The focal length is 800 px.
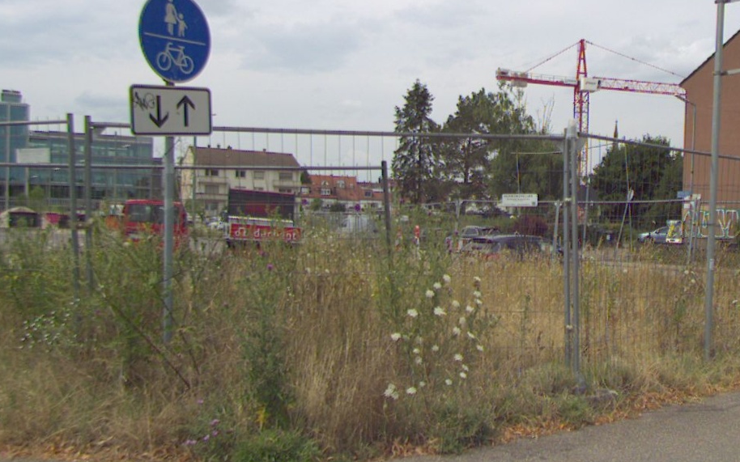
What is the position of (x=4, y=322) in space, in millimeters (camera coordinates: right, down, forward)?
(-3037, 739, 7159)

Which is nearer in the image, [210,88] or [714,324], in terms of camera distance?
[210,88]

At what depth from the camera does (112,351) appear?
5.44m

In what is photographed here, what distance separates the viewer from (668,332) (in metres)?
7.20

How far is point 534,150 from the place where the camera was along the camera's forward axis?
6395 cm

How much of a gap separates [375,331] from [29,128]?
2825 mm

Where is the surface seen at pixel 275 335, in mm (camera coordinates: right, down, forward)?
(-635, 698, 5699)

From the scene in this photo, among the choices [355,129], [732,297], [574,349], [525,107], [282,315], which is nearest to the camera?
[282,315]

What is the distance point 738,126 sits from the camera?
41.2 metres

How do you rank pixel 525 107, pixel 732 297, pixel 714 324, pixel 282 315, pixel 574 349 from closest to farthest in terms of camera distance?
1. pixel 282 315
2. pixel 574 349
3. pixel 714 324
4. pixel 732 297
5. pixel 525 107

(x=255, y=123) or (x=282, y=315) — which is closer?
(x=282, y=315)

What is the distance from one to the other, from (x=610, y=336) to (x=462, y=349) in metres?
1.49

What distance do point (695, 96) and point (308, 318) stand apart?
42.4 m

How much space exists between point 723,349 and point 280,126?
437 cm

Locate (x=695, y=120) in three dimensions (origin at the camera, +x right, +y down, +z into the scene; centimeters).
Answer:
(1814, -594, 4294)

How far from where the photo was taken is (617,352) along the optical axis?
6.40 metres

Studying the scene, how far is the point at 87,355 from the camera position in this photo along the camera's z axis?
5717mm

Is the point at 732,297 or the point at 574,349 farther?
the point at 732,297

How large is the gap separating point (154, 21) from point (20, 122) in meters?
1.30

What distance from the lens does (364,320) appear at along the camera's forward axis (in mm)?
6024

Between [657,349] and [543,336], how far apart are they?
114 centimetres

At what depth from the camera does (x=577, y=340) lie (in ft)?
19.6

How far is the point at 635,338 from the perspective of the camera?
6.71 meters
